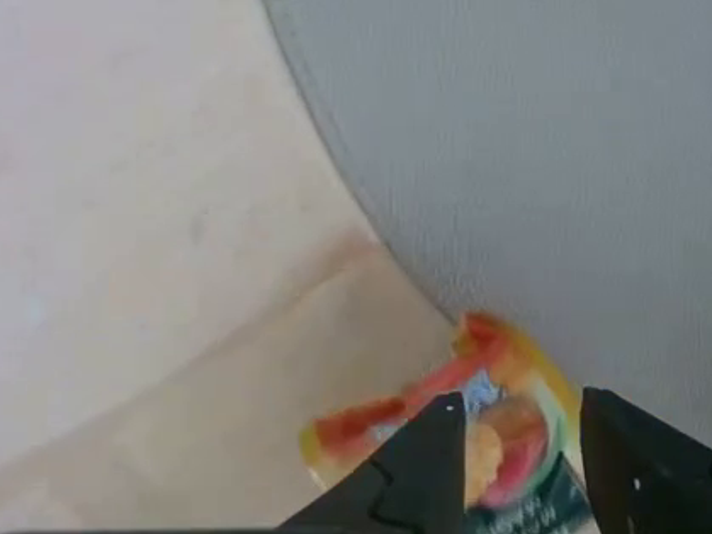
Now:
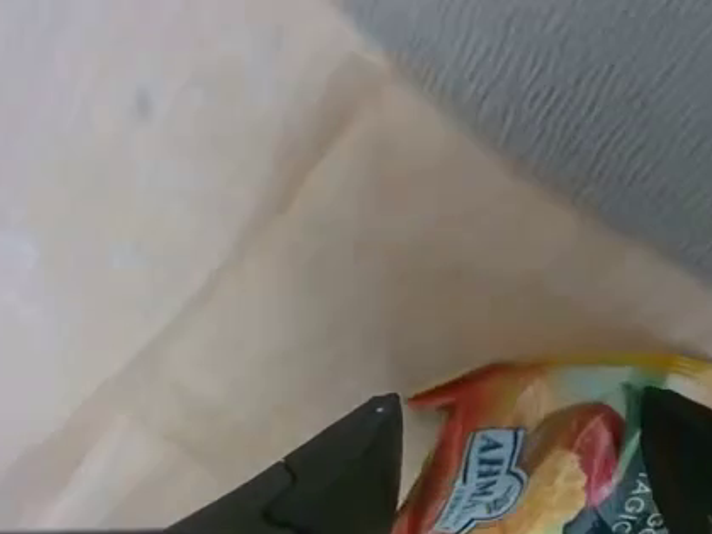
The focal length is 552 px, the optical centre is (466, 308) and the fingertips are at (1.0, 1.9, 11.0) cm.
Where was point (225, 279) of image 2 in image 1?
[201, 366]
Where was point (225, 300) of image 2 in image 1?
[191, 384]
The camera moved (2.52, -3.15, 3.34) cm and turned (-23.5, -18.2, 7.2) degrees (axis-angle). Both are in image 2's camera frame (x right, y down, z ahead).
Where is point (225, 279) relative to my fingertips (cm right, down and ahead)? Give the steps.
Match in image 1: (201, 366)
Lens distortion: small
Corrected for the turn = (201, 366) rotated by (23.5, 18.2, -7.2) degrees = (385, 159)
Shift in x = 385 - 225 = 160 px
Pixels from centre = 385 - 466 = -81 px
Depth = (focal length * move right - pixels from centre * move ahead) / shift = (552 * 2.52 - (-81) * 3.34) / 160 = (1391.04 - (-270.54)) / 160 = 1661.58 / 160 = 10.4 cm
Right of the camera = (x - centre x) * depth / focal length = (225 - 466) * 10.4 / 552 = -4.5 cm
Down from the camera = (y - centre y) * depth / focal length = (279 - 308) * 10.4 / 552 = -0.5 cm
Offset = (right, down, depth) - fingertips = (-4.5, -0.5, 10.4) - (1.0, 1.9, 11.0) = (-5.5, -2.4, -0.6) cm
Between the fingers? no
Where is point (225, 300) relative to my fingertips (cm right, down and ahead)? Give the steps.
Match in image 1: (191, 384)
Lens distortion: small
Corrected for the turn = (191, 384) rotated by (23.5, 18.2, -7.2) degrees = (381, 177)
Shift in x = 381 - 225 = 156 px
Pixels from centre = 381 - 466 = -85 px
Depth = (focal length * move right - pixels from centre * move ahead) / shift = (552 * 2.52 - (-85) * 3.34) / 156 = (1391.04 - (-283.9)) / 156 = 1674.94 / 156 = 10.7 cm
Right of the camera = (x - centre x) * depth / focal length = (225 - 466) * 10.7 / 552 = -4.7 cm
Down from the camera = (y - centre y) * depth / focal length = (300 - 308) * 10.7 / 552 = -0.2 cm
Offset = (right, down, depth) - fingertips = (-4.7, -0.2, 10.7) - (1.0, 1.9, 11.0) = (-5.7, -2.1, -0.3) cm
Between the fingers? no
